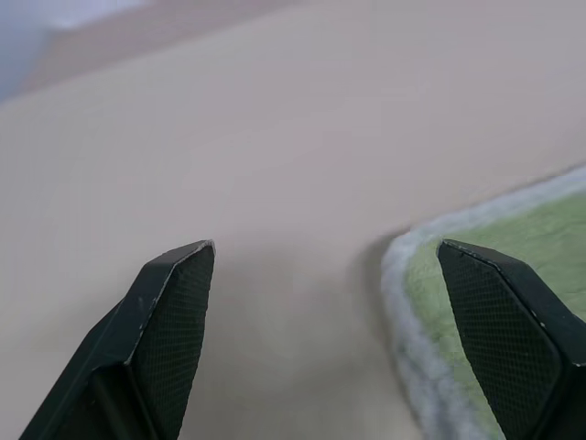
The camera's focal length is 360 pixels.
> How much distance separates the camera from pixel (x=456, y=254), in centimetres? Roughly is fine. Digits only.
9
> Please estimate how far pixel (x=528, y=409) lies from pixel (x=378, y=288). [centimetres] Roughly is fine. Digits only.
8
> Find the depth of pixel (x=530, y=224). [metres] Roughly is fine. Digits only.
0.15
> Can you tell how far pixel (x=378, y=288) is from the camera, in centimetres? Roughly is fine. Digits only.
14
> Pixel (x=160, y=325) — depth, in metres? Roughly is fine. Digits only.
0.06
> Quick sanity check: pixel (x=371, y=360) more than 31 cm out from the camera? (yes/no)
no
